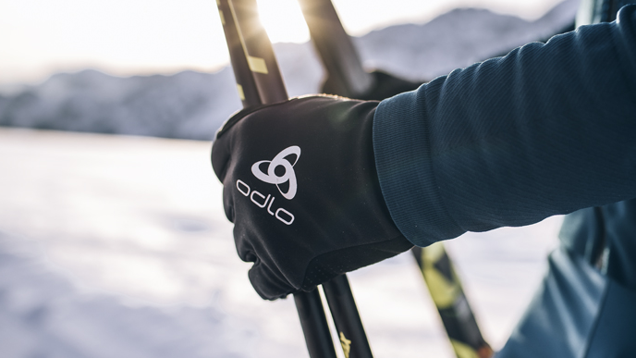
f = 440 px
**Question:** How much distance separates the camera from the fleece sleeve cuff at x=409, y=169? Tell me briefly.
**Answer:** I'd say 22.6 centimetres.

**Question:** Let me know the depth of the black glove at x=304, y=191. Tell me briefly.
**Answer:** The camera is 24.5 centimetres from the black glove at x=304, y=191.

**Question:** Depth of pixel x=298, y=159 from the viewer? Tell me briefly.
**Answer:** Roughly 24.7 centimetres.

**Question:** distance from pixel x=298, y=159 to the black glove at x=304, y=191? Tell me briefly.
**Answer:** Roughly 1.9 centimetres in a straight line.

**Question:** How far is pixel x=276, y=213 from me, looking through this camera? Tell me briefly.
**Answer:** 25.2 centimetres.

